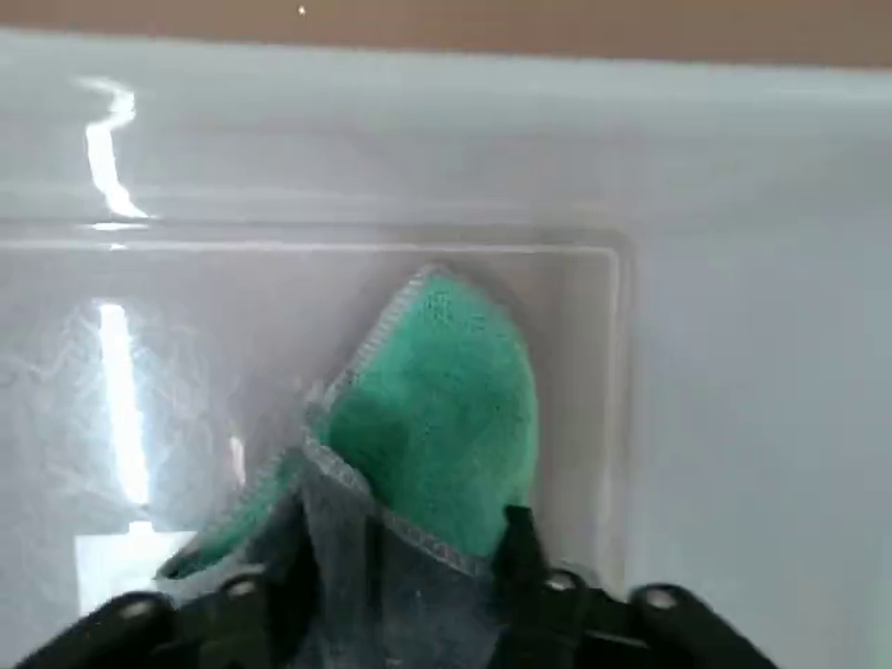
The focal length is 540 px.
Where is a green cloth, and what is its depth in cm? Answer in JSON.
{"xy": [435, 411], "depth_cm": 13.9}
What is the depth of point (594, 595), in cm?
10.3
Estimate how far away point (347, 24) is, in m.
0.152
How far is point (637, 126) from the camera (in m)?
0.166
